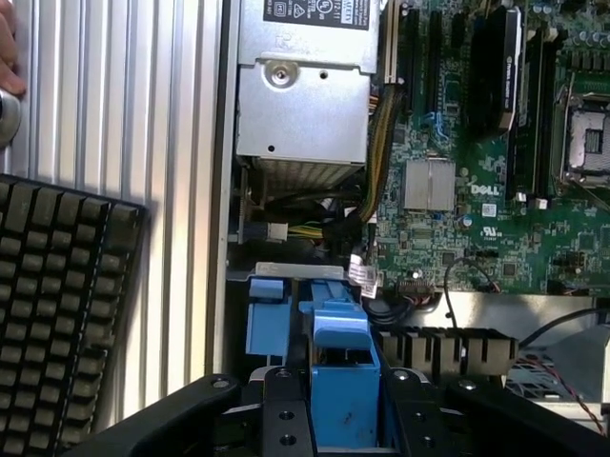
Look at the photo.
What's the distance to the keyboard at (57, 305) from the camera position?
30.6 cm
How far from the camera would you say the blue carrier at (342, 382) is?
11.1 cm
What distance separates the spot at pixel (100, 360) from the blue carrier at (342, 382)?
27.7 cm
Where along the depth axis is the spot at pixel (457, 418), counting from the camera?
9.7 cm
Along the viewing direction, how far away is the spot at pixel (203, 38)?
34.1 cm
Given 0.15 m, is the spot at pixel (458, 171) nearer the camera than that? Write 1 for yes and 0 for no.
0
